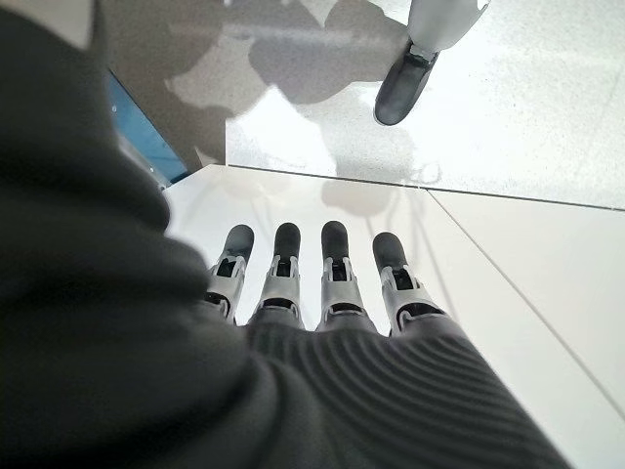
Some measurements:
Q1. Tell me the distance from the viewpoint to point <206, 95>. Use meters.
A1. About 0.583 m.

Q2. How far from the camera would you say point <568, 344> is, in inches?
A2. 8.1 in or so.

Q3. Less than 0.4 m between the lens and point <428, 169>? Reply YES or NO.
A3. NO

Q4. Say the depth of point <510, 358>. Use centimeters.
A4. Close to 19.7 cm.

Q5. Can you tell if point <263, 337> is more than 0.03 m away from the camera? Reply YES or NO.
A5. YES

